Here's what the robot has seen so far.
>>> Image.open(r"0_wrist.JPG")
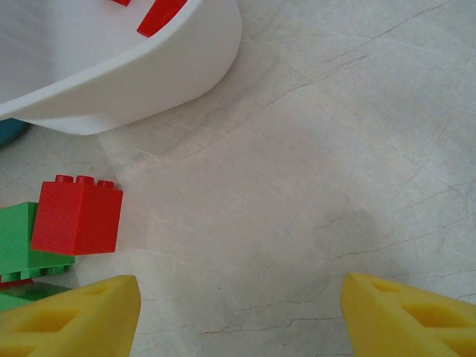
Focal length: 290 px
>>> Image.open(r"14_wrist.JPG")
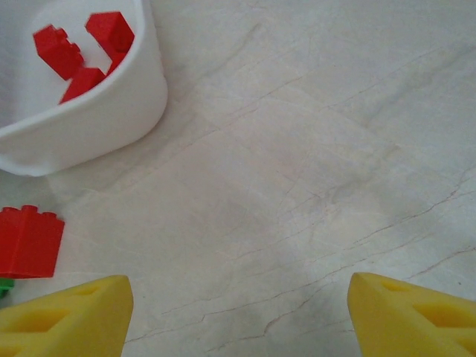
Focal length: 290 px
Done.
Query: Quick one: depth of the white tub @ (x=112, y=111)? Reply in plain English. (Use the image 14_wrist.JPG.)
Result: The camera is separated from the white tub @ (x=112, y=111) by 177 mm.
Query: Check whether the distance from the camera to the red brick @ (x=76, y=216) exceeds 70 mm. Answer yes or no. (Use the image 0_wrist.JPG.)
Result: Yes
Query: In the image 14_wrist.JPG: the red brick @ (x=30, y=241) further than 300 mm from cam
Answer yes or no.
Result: No
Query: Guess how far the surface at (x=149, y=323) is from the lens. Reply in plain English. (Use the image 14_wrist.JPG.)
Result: The distance from the camera to the surface at (x=149, y=323) comes out to 167 mm.
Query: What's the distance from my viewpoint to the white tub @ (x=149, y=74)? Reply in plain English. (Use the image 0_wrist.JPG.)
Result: The depth at the white tub @ (x=149, y=74) is 131 mm.
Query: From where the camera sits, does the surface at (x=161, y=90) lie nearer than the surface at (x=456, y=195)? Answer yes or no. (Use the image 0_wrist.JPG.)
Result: No
